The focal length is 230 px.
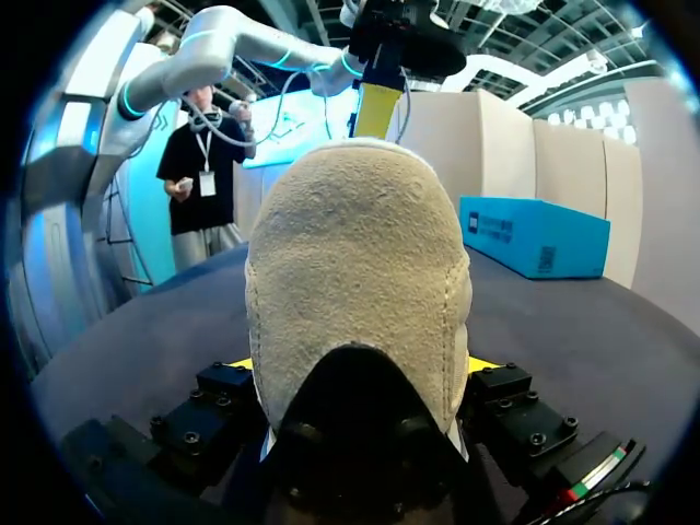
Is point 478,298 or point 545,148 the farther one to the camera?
point 545,148

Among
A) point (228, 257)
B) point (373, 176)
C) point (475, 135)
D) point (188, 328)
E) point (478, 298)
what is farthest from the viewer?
point (475, 135)

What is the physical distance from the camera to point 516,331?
18.7cm

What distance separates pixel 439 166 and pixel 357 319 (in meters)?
1.860

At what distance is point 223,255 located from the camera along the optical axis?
45.8cm

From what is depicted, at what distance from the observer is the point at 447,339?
6.4 centimetres

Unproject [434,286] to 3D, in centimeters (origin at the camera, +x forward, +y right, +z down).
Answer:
(6.4, 2.0, 0.5)

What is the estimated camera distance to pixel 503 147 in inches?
55.52

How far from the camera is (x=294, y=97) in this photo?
1420mm

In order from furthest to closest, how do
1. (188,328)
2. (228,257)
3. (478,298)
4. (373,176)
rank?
(228,257), (478,298), (188,328), (373,176)

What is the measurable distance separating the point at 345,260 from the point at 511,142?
2110mm

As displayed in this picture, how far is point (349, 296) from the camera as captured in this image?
0.200ft

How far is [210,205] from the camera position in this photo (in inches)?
35.09

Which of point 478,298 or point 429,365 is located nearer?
point 429,365

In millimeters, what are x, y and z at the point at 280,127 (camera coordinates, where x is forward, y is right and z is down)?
(1523, -684, -1150)

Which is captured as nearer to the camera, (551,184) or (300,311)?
(300,311)

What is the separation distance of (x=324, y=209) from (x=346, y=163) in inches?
0.58

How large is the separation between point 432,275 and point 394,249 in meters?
0.013

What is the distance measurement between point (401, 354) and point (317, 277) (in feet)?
0.103

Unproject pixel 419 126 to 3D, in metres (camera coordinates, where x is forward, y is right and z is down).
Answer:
(1.604, 0.449, -1.180)

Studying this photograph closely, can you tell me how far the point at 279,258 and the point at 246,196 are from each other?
2123 mm

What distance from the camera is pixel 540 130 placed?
4.562 ft

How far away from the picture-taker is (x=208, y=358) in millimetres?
143
